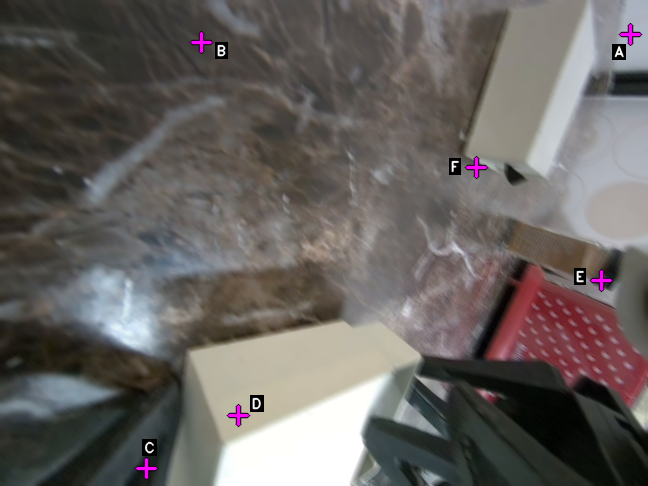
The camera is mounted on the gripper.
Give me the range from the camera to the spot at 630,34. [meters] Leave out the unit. 0.451
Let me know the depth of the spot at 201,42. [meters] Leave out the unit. 0.066
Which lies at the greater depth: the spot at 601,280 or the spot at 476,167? spot at 601,280
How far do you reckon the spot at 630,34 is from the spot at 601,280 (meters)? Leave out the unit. 0.413
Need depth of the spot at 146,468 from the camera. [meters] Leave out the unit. 0.078
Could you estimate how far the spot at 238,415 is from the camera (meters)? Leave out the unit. 0.077
